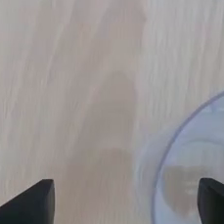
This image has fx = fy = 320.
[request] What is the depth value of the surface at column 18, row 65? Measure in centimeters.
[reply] About 18.5 centimeters.
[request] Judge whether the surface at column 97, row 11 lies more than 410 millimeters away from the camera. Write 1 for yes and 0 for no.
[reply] 0
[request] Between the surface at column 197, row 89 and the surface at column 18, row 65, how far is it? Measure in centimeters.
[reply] 10.3 centimeters or so.
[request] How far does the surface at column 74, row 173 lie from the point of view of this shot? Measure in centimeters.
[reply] Its depth is about 17.6 centimeters.
